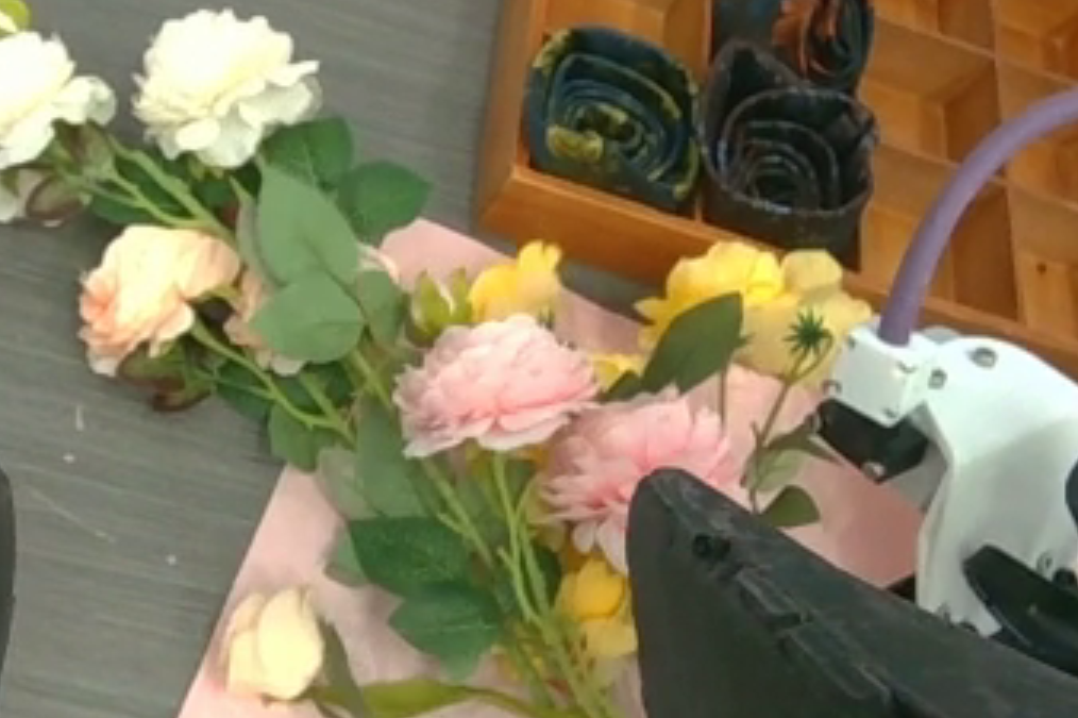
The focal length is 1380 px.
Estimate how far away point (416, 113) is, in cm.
65.3
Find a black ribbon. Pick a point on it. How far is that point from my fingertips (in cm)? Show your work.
Where the fingertips would meet: pixel (313, 497), depth ≈ 14.9 cm
Black ribbon: pixel (604, 84), depth ≈ 63.7 cm
Ahead = object depth - fingertip depth = 63.7 - 14.9 = 48.8 cm
Right of the fingertips ≈ 12.6 cm
Down from the fingertips ≈ -13.2 cm
Distance = √(ahead² + right² + down²) = √(48.8² + 12.6² + (-13.2)²) = 52.1 cm
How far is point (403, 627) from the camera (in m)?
0.522
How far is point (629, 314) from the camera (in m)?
0.632
